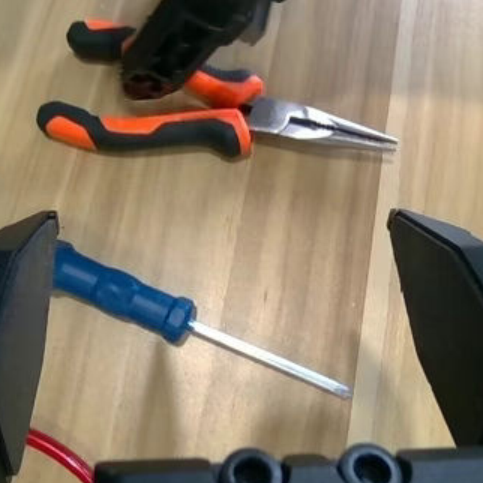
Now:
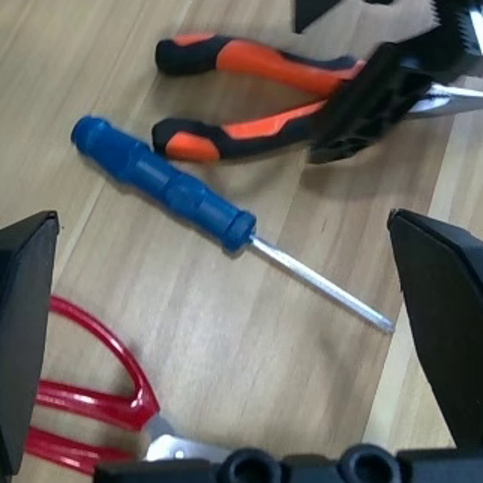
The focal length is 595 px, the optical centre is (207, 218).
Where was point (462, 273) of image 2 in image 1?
on the gripper
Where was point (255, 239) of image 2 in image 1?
[196, 323]
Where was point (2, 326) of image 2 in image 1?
on the gripper
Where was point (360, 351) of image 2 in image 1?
[321, 423]
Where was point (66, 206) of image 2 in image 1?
hidden
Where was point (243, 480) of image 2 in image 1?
on the gripper
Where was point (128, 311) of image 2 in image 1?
[79, 419]
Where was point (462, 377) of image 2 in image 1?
on the gripper
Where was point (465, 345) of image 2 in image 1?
on the gripper
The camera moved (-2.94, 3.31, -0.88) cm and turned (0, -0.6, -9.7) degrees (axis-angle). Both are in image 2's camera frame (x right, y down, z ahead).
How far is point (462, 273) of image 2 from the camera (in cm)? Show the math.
In image 1: it moves with the camera, so can't triangulate
Depth ≈ 9.9 cm
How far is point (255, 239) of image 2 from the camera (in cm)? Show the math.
In image 1: (196, 323)
Lens distortion: small
Without the rotation = (196, 323) rotated by (0, 0.6, 9.7) degrees = (185, 320)
Disparity in y = 320 − 239 = 81 px
Pixels from centre = 320 − 218 = 102 px
Depth = (focal length × move down − pixels from centre × move ahead) / disparity = (595 × 3.31 − 102 × (-0.88)) / 81 = (1969.45 − (-89.76)) / 81 = 2059.21 / 81 = 25.4 cm
